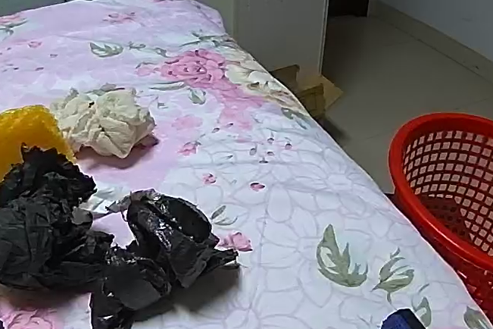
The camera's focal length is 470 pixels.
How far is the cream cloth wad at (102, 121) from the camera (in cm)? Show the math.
True span ~ 5.0 cm
Opposite edges: (101, 88), (104, 156)
Span in pixels = sqrt((104 - 101)**2 + (156 - 88)**2) = 68 px
Depth = focal length * true span / span in pixels = 470 * 5.0 / 68 = 34.6 cm
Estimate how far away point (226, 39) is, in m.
0.493
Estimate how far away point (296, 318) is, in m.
0.232
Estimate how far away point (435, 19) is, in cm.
204.8
